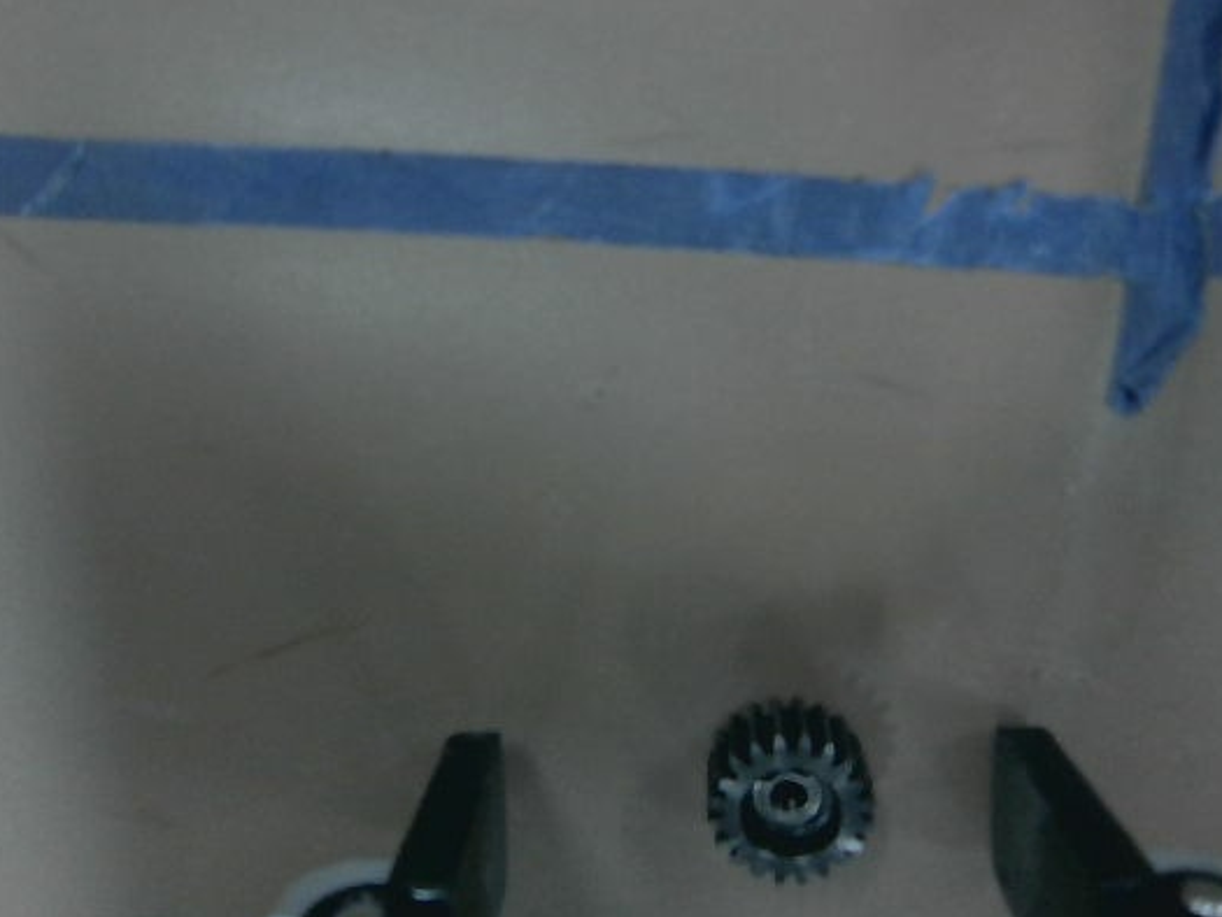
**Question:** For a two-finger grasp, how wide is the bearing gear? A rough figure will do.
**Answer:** about 0.02 m

